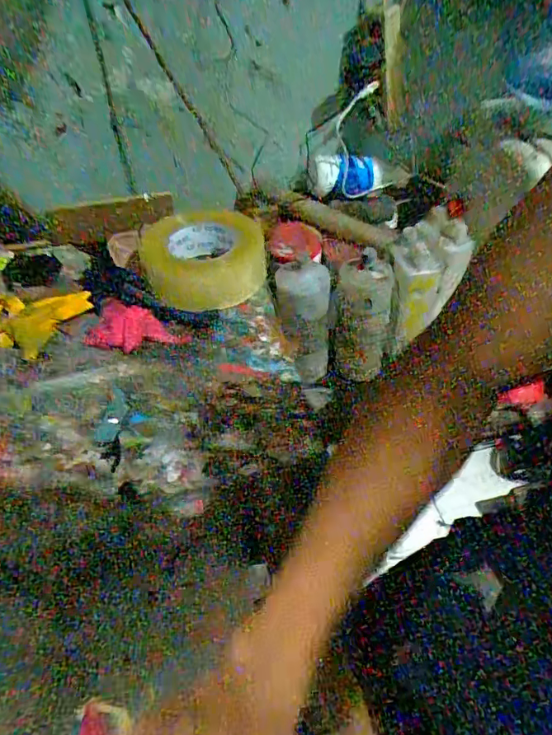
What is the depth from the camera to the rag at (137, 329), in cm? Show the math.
Edges: (99, 314), (190, 340)
Actual size across the line of sight ~ 10.0 cm
Size in pixels = sqrt((190 - 99)**2 + (340 - 314)**2) = 95 px
Focal length ~ 510 px
Distance = focal length * actual size / size in pixels = 510 * 10.0 / 95 = 53.7 cm
